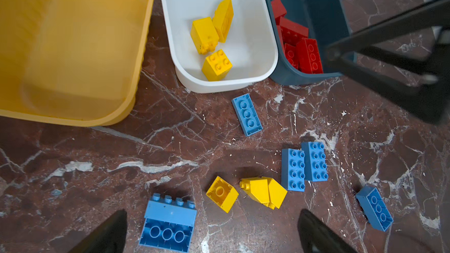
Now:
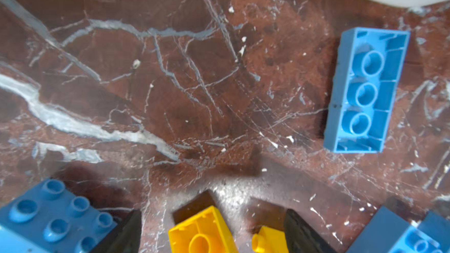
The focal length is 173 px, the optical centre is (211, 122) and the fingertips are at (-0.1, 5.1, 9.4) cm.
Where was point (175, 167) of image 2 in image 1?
[198, 169]
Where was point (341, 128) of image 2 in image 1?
[246, 127]
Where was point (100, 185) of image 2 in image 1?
[173, 189]
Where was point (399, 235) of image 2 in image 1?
[287, 154]
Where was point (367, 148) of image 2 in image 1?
[258, 130]
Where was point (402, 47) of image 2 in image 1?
[249, 97]
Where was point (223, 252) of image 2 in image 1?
[229, 189]
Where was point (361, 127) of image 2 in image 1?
[252, 124]
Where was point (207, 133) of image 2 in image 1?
[204, 150]
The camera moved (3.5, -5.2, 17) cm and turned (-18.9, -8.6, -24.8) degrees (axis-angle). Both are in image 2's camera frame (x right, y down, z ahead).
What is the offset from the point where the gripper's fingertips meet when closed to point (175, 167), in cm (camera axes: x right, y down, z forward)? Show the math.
Match in image 1: (198, 169)
Lens distortion: small
Without the rotation = (198, 169) rotated by (18.9, 8.6, 24.8) degrees = (218, 108)
Parallax in y = 108 - 167 = -59 px
Pixels from centre = 108 - 122 = -14 px
Depth = (focal length * move down - pixels from centre * move ahead) / parallax = (173 * (-5.2) - (-14) * 17) / (-59) = (-899.6 - (-238)) / (-59) = -661.6 / (-59) = 11.2 cm
Right of the camera = (x - centre x) * depth / focal length = (175 - 211) * 11.2 / 173 = -2.3 cm
Down from the camera = (y - centre y) * depth / focal length = (167 - 122) * 11.2 / 173 = 2.9 cm
From the fingertips = (right, down, depth) - fingertips = (-2.3, 2.9, 11.2) - (-0.1, 5.1, 9.4) = (-2.2, -2.2, 1.8) cm
If I closed now, would that point be between the fingertips? no
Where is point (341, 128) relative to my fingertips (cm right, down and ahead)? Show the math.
Match in image 1: (246, 127)
Lens distortion: small
Without the rotation = (246, 127) rotated by (18.9, 8.6, 24.8) degrees = (282, 91)
Parallax in x = 282 - 341 = -59 px
Pixels from centre = 282 - 211 = 71 px
Depth = (focal length * move right - pixels from centre * move ahead) / parallax = (173 * 3.5 - 71 * 17) / (-59) = (605.5 - 1207) / (-59) = -601.5 / (-59) = 10.2 cm
Right of the camera = (x - centre x) * depth / focal length = (341 - 211) * 10.2 / 173 = 7.7 cm
Down from the camera = (y - centre y) * depth / focal length = (128 - 122) * 10.2 / 173 = 0.4 cm
From the fingertips = (right, down, depth) - fingertips = (7.7, 0.4, 10.2) - (-0.1, 5.1, 9.4) = (7.8, -4.7, 0.8) cm
If I closed now, would that point be between the fingertips? no
